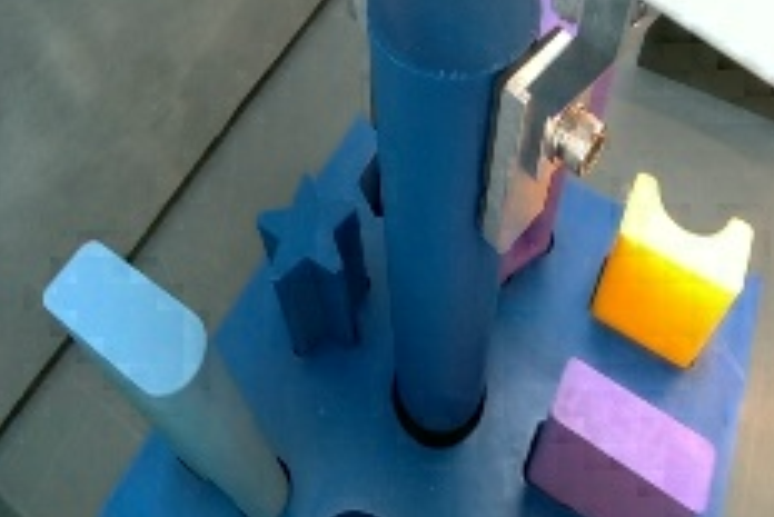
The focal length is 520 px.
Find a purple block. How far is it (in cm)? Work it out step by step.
Pixel: (605, 455)
Opposite edges: (586, 515), (654, 408)
Apparent span = √((654 − 586)² + (515 − 408)²) = 127 px
Real span ≈ 4.7 cm
Distance = focal length × real span ÷ apparent span = 520 × 4.7 ÷ 127 = 19.2 cm
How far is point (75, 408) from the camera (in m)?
0.297
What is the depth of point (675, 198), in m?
0.347
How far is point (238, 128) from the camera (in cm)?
39.0
